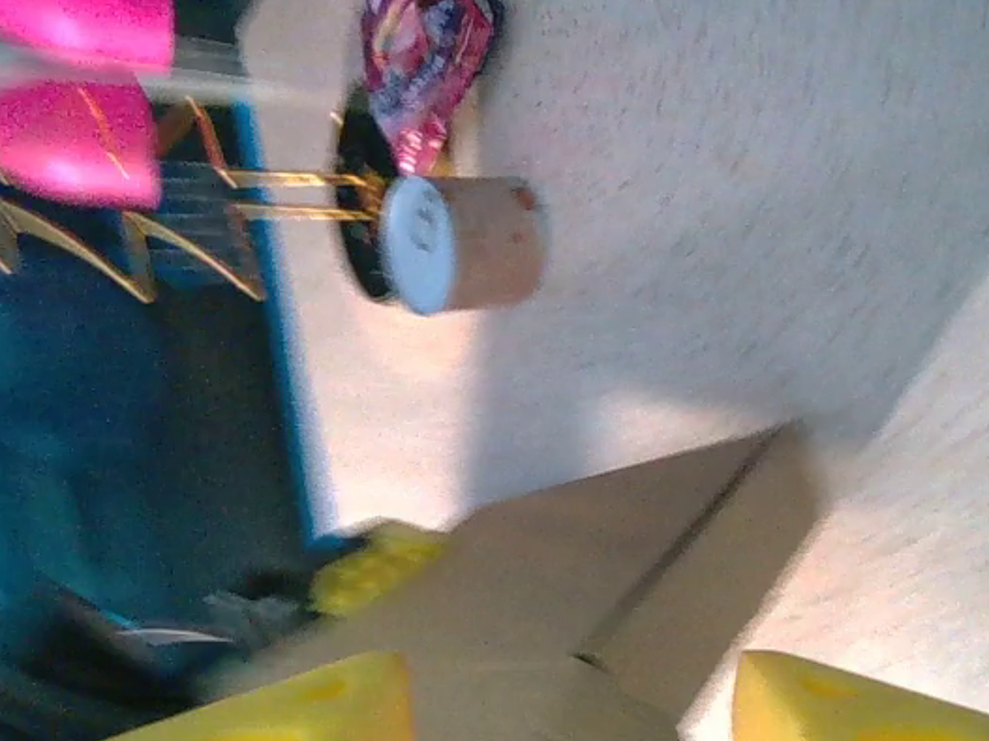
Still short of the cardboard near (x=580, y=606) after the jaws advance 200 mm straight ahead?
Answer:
no
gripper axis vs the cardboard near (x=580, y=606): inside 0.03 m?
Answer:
no
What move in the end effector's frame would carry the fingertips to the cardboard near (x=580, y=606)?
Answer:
4 mm to the right, 78 mm down, 105 mm forward
